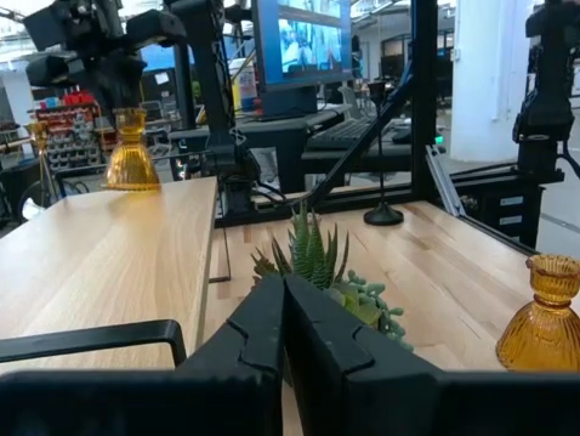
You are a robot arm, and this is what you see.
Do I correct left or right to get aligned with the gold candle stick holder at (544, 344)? Right!
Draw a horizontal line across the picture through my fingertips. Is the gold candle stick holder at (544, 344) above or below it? The gold candle stick holder at (544, 344) appears below the fingertips in the picture.
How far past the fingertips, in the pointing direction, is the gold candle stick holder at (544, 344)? About 151 millimeters, forward only.
